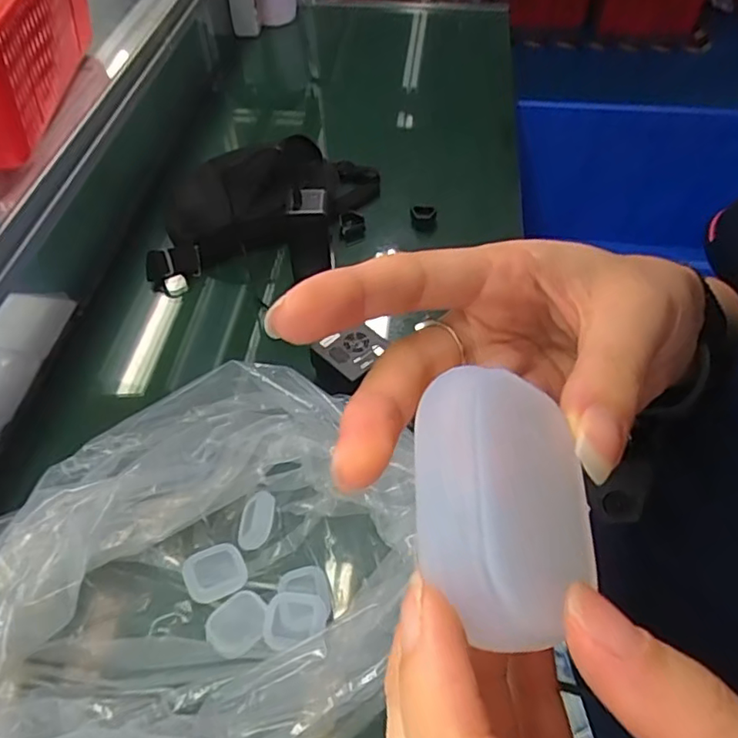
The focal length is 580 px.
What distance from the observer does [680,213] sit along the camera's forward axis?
1288 mm

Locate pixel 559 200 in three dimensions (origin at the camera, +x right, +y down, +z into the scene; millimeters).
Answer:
(418, -369, 1273)

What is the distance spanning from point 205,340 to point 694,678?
1028 mm

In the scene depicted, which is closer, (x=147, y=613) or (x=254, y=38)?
(x=147, y=613)

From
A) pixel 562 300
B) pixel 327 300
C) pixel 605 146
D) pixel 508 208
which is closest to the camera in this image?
pixel 327 300

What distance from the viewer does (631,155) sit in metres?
1.23

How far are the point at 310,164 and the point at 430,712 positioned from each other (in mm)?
936

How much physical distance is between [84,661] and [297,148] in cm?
74.8

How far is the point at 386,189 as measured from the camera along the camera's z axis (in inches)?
36.98

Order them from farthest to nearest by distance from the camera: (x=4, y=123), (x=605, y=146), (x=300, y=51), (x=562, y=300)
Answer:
(x=300, y=51) > (x=605, y=146) > (x=4, y=123) > (x=562, y=300)

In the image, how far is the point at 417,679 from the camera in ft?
0.29

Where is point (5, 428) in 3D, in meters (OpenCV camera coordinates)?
(-0.416, 0.068, 0.665)

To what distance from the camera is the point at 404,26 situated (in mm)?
2092

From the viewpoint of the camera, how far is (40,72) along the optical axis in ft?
1.52

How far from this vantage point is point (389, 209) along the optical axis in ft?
3.03

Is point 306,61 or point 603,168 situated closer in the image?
point 603,168

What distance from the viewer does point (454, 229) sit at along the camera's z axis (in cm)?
101.0

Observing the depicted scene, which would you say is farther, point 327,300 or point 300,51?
point 300,51

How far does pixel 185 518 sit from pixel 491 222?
755 mm

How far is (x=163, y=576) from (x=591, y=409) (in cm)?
54.9

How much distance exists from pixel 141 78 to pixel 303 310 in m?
0.62

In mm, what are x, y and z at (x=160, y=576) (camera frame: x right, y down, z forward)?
(-208, 207, 580)

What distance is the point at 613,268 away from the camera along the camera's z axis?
17.5 centimetres
